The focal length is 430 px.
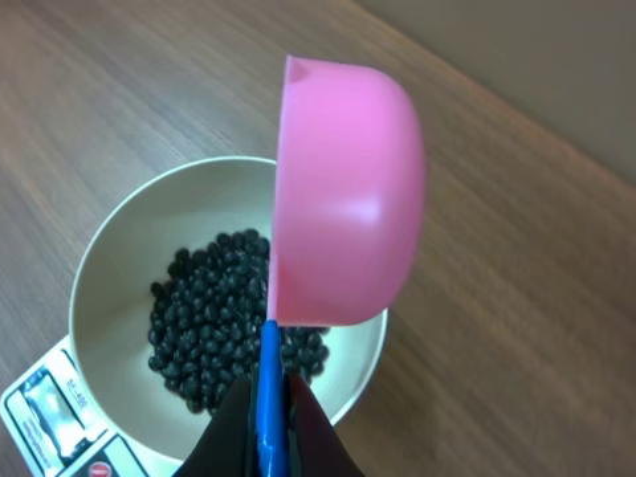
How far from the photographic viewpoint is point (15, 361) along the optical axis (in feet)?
0.99

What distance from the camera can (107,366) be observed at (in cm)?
22.6

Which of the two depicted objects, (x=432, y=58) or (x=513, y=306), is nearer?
(x=513, y=306)

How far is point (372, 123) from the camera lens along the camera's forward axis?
0.350 ft

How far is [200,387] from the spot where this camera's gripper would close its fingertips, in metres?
0.18

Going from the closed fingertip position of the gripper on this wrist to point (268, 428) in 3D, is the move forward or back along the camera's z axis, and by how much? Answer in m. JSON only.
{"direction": "back", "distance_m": 0.025}

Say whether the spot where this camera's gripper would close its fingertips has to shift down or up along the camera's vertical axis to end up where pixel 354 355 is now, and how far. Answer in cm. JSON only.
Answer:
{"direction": "down", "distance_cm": 2.9}

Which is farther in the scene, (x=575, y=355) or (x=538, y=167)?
(x=538, y=167)

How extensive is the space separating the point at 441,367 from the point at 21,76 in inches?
19.04

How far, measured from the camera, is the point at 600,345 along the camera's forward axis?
0.32 metres

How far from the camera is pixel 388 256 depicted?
0.11m

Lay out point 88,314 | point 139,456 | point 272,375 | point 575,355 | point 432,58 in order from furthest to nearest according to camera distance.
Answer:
point 432,58 → point 575,355 → point 139,456 → point 88,314 → point 272,375

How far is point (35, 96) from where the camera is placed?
1.322 feet

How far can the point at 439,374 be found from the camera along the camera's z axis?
308 mm

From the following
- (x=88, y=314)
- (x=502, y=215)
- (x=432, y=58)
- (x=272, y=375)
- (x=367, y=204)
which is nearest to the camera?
(x=272, y=375)

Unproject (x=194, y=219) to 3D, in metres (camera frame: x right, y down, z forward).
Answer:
(-0.083, -0.013, 0.280)

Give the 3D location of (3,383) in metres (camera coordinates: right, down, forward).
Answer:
(-0.234, 0.108, 0.294)

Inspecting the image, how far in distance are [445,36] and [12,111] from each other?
0.43 m

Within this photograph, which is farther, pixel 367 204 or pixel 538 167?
pixel 538 167

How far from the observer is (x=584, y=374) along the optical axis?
1.020 feet

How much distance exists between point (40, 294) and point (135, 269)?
0.412ft

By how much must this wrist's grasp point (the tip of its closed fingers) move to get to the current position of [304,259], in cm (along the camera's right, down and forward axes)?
(0.7, -3.0, 1.2)

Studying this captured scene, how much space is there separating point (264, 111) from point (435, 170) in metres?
0.16

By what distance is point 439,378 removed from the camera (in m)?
0.31

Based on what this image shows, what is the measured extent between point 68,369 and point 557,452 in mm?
328

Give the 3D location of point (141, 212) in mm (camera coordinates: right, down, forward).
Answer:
(-108, -16, 251)

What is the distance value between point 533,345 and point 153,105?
0.38 metres
